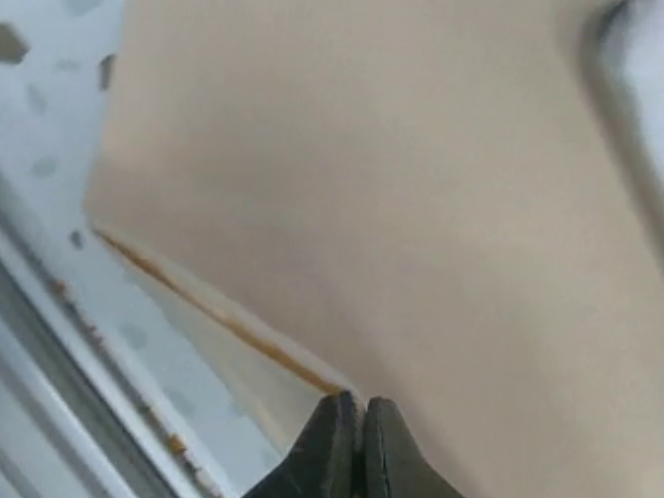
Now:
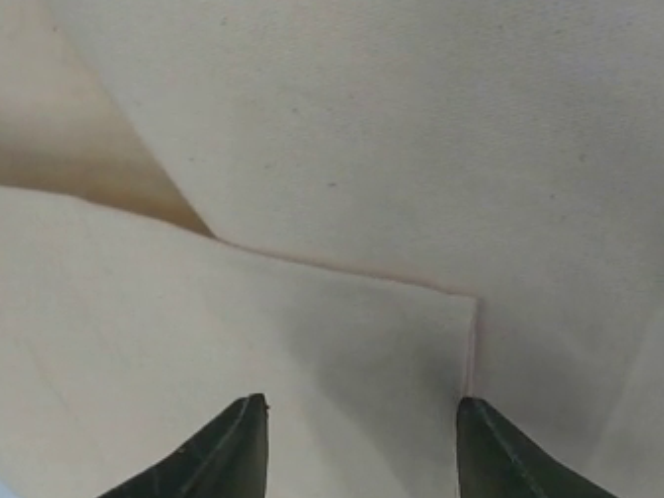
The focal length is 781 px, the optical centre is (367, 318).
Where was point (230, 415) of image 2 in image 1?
on the gripper
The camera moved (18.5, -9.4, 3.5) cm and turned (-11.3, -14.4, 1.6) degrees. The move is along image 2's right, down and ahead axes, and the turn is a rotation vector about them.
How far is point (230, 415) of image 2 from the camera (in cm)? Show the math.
Match in image 1: it moves with the camera, so can't triangulate
Depth ≈ 12.9 cm
